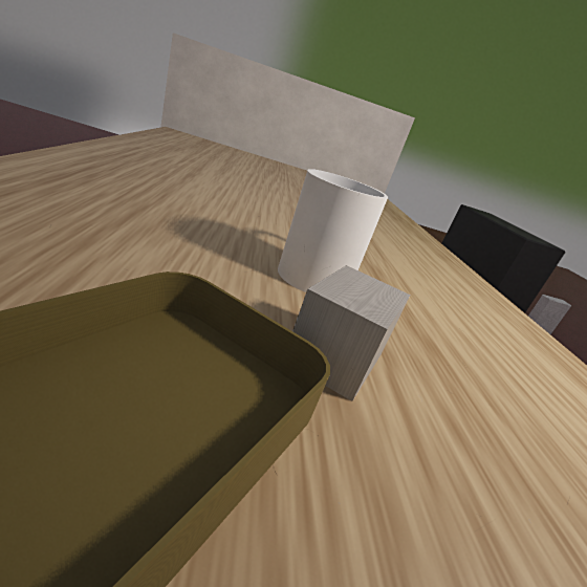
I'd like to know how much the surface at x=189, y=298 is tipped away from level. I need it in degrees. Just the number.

90

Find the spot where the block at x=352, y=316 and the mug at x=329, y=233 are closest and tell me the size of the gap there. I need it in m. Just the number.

0.051

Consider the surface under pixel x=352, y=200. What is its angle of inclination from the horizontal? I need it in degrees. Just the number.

90

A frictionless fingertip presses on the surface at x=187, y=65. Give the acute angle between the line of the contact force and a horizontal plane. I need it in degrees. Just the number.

0

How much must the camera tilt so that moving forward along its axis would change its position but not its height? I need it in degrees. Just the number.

25

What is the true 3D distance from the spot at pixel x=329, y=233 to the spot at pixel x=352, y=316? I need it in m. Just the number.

0.128

